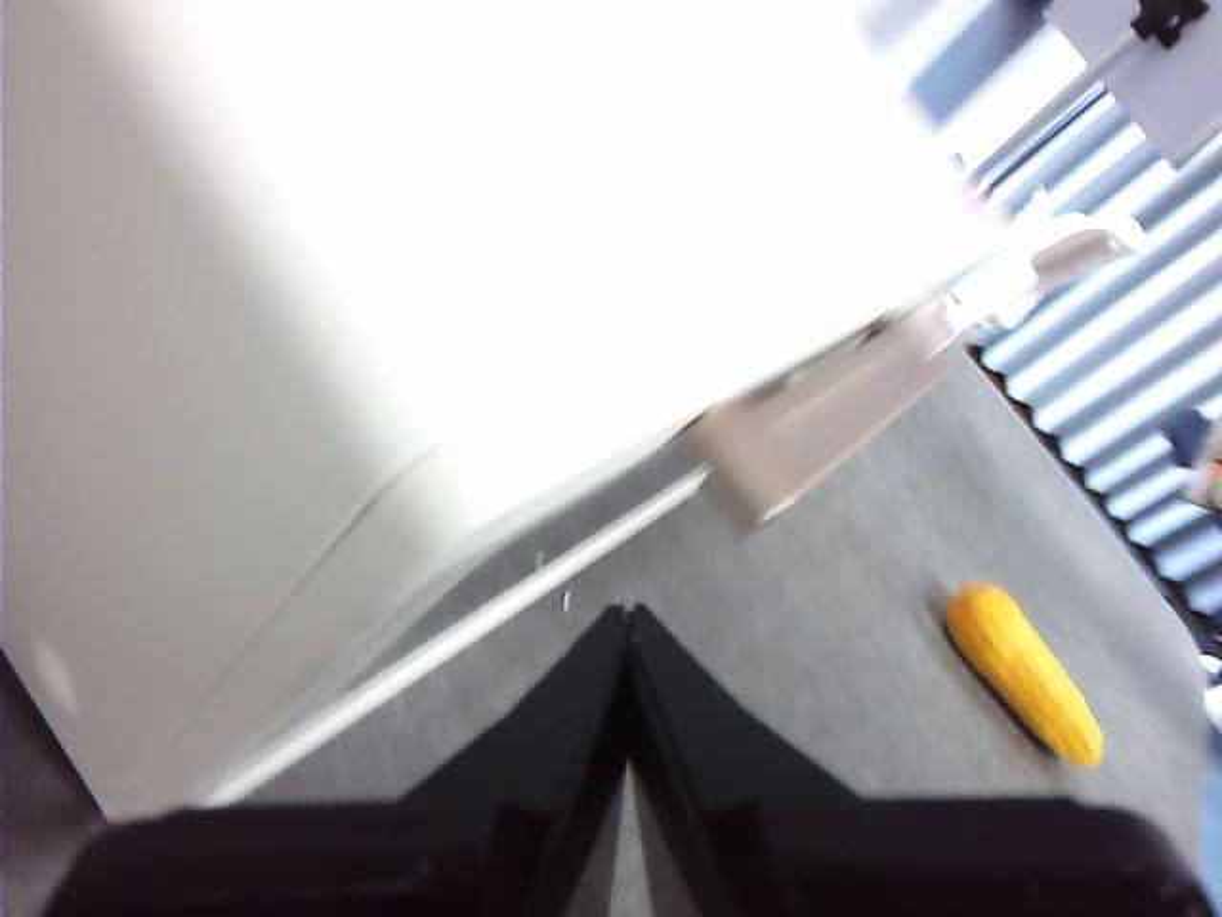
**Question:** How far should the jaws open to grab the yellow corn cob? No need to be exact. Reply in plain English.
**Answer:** The yellow corn cob measures 2 inches across.

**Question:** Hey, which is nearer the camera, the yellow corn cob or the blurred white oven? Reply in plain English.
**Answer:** For the yellow corn cob versus the blurred white oven, closer to the camera is the blurred white oven.

